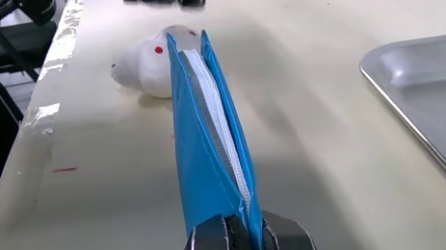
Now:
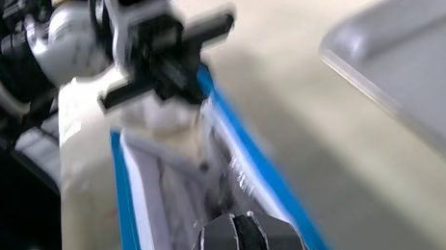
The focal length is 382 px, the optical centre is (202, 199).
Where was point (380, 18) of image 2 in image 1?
[433, 53]
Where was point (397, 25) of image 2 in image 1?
out of view
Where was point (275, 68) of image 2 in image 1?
[301, 71]
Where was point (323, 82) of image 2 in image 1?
[352, 100]
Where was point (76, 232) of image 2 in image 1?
[18, 179]
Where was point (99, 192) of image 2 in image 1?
[62, 143]
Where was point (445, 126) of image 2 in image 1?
out of view
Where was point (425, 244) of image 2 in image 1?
out of view
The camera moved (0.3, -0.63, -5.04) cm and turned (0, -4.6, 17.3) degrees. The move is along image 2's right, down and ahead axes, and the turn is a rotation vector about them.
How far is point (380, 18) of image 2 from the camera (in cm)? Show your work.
In image 1: (433, 53)
Lens distortion: small
With the camera's turn undone = (433, 53) rotated by (0, 4.6, -17.3) degrees = (419, -24)
Disparity in y = -24 - 18 = -42 px
Pixels from centre = -24 - 199 = -223 px
Depth = (focal length × move down - pixels from centre × move ahead) / disparity = (382 × (-0.63) - (-223) × (-5.04)) / (-42) = (-240.66 - 1123.92) / (-42) = -1364.58 / (-42) = 32.5 cm
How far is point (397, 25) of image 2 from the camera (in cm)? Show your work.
In image 1: out of view, so can't triangulate
Depth ≈ 31.6 cm
